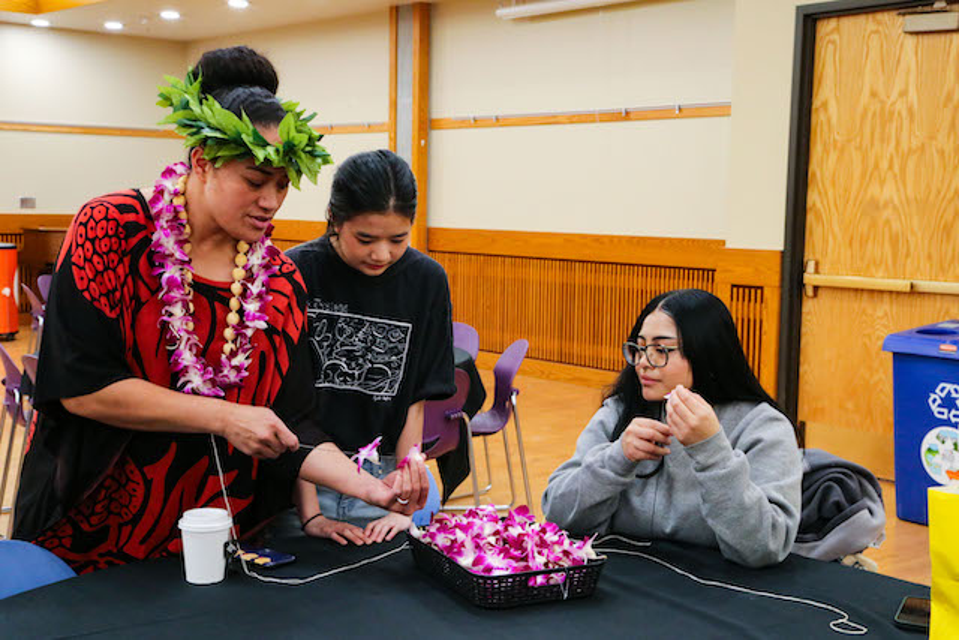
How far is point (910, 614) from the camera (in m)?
1.730
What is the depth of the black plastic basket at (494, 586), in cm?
176.2
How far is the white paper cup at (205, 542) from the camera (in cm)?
179.6
